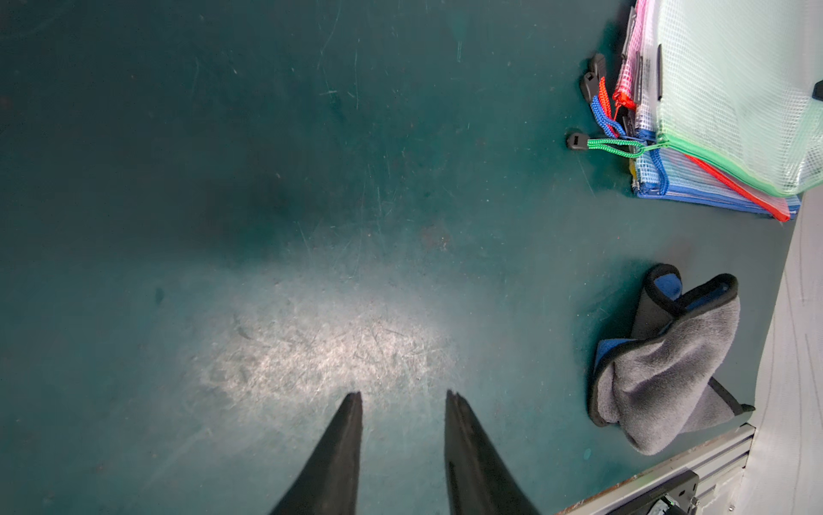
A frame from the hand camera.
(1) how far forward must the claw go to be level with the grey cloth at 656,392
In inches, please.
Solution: 4.6 inches
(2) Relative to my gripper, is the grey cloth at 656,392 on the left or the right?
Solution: right
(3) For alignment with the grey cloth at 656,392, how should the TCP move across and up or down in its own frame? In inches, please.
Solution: right by 8.9 inches, down by 5.4 inches
